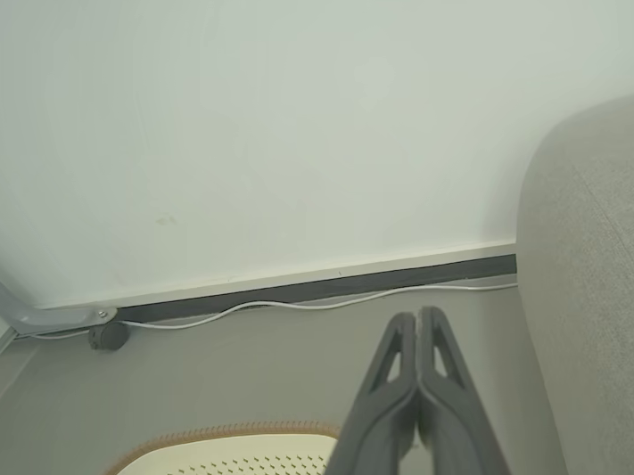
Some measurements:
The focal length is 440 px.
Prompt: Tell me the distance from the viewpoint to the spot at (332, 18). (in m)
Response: The spot at (332, 18) sits about 0.599 m away.

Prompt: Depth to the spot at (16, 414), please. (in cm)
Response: Estimated at 87.9 cm.

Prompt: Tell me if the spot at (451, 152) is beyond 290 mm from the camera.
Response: yes

